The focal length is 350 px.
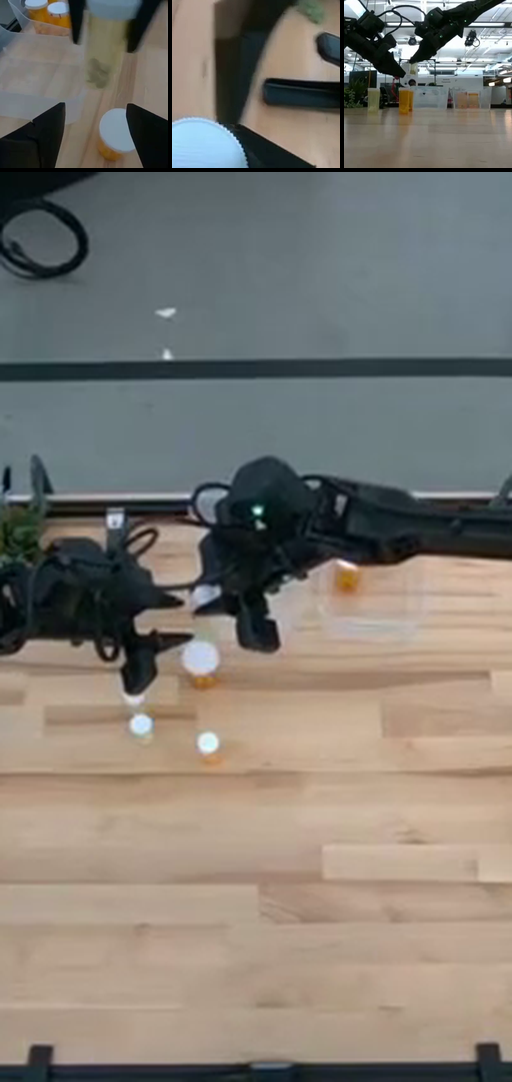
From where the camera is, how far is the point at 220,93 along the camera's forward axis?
160mm

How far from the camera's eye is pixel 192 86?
298 mm

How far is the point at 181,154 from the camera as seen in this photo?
0.084 metres

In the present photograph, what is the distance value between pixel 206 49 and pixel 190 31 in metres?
0.025

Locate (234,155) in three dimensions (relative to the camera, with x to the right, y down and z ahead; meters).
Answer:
(-0.006, 0.018, 0.088)

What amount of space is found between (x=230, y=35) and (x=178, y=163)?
0.083 meters

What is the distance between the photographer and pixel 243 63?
15.0 centimetres

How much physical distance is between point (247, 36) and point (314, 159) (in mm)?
178

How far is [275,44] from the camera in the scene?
13.63 inches

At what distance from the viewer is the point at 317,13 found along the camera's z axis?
1.237 feet

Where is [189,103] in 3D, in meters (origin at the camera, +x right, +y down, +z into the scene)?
(-0.056, 0.016, 0.290)

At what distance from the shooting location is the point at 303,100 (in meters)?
0.314

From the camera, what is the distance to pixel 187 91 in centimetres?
29.5

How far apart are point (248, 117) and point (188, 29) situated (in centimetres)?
10.1

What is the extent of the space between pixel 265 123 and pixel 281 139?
0.71 inches

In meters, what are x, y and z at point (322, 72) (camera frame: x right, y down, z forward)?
(0.057, -0.011, 0.345)

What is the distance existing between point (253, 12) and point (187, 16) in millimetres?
205

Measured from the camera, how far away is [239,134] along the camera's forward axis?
10.1 centimetres
